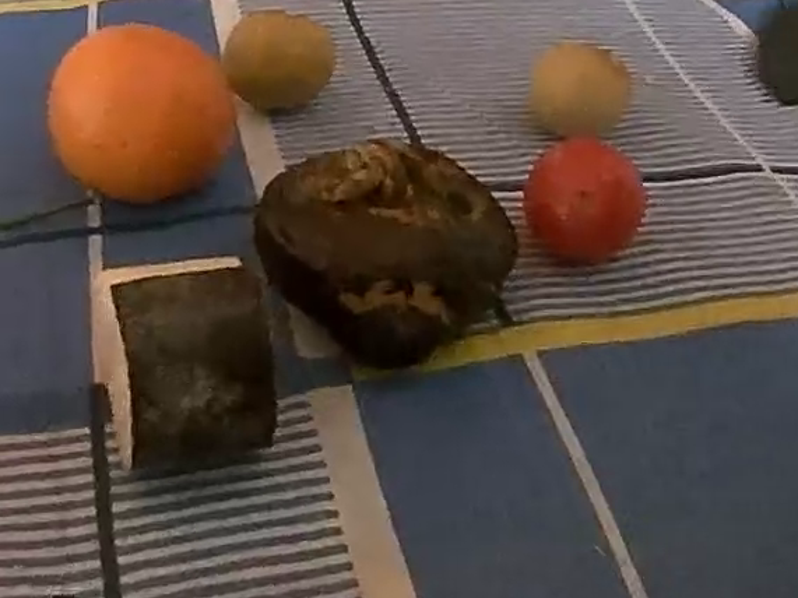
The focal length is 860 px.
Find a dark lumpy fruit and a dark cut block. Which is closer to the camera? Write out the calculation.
Dark lumpy fruit: pixel (383, 246), depth: about 14.5 cm
Dark cut block: pixel (196, 369), depth: about 11.8 cm
Comparison: 11.8 < 14.5
Answer: dark cut block
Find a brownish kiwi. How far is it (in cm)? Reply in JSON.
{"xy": [280, 59], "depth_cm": 19.4}
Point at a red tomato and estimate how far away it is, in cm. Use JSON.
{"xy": [584, 201], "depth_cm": 16.7}
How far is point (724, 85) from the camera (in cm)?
24.2
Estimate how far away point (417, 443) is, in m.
0.15
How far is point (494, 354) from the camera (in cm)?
16.0
